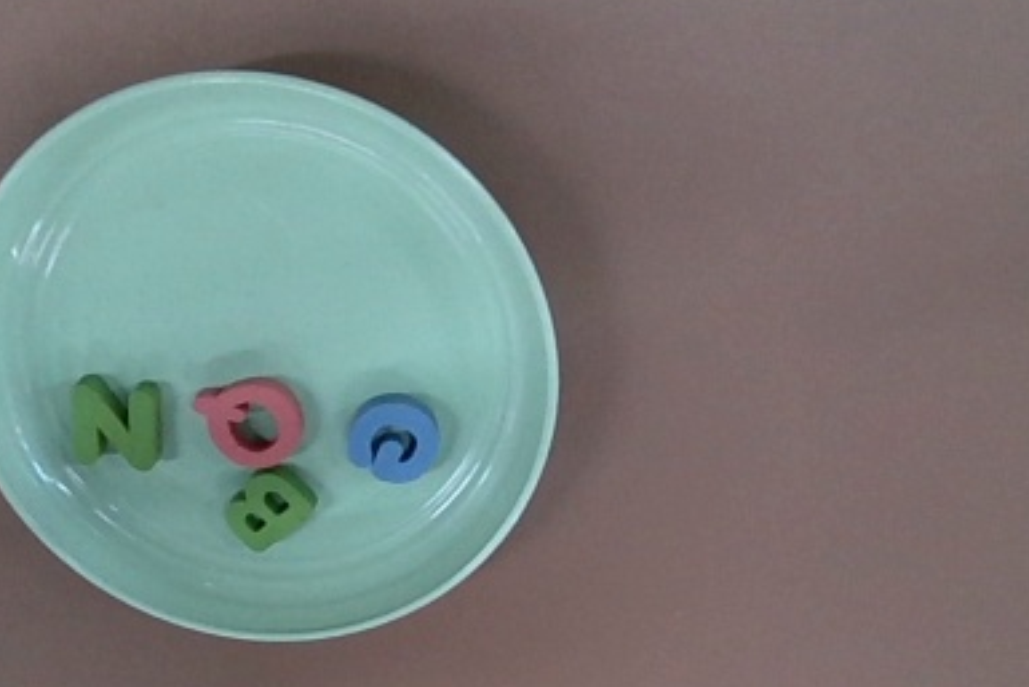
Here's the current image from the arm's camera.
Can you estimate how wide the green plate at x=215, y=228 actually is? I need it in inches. ~7.7 in
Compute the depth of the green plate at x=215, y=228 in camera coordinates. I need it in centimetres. ~33.8 cm
